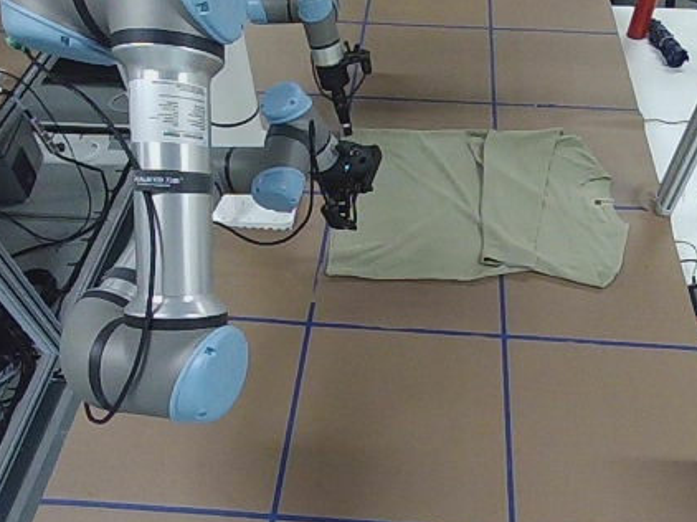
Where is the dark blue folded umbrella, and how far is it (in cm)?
(663, 40), 201.9 cm
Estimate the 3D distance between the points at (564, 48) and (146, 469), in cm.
168.1
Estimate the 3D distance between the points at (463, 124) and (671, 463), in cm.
102.3
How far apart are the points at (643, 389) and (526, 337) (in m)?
0.24
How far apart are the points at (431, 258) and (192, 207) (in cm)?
75.5
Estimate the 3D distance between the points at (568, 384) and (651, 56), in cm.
143.3
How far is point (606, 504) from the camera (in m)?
1.04
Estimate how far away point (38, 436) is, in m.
2.01
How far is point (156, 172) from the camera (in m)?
0.65
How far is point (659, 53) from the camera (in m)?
2.02
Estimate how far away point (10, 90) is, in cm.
175.6
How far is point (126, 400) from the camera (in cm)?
69.8
